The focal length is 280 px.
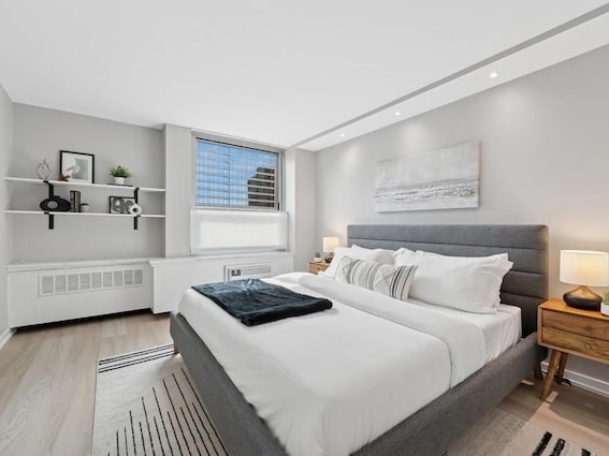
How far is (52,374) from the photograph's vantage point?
2334mm

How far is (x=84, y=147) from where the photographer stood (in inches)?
143

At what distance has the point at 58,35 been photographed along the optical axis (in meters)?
2.09

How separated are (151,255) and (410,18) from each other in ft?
13.2

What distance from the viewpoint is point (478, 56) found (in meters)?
2.19

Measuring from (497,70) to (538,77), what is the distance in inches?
13.7

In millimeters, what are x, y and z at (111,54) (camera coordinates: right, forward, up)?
(-1526, 2287, 1378)

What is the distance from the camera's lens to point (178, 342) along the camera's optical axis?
2.35 m

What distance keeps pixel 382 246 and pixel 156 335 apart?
2.79 meters

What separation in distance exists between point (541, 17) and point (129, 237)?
4.69 m

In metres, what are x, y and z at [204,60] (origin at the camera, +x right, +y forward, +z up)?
(-0.81, 2.34, 1.37)

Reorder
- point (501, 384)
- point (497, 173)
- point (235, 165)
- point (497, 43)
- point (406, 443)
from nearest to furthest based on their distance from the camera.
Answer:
point (406, 443), point (501, 384), point (497, 43), point (497, 173), point (235, 165)

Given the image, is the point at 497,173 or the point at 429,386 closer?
the point at 429,386

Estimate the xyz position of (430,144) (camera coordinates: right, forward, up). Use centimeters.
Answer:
(141, 314, 94)

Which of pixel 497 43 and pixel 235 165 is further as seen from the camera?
pixel 235 165

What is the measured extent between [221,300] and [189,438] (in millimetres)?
829

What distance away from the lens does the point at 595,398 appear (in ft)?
6.50

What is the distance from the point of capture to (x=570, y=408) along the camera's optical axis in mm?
1881

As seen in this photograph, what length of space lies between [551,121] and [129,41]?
334cm

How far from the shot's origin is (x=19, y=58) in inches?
94.4

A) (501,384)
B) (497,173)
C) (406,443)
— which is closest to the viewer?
(406,443)

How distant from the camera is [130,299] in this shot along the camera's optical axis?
3741mm

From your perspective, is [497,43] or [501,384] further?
[497,43]
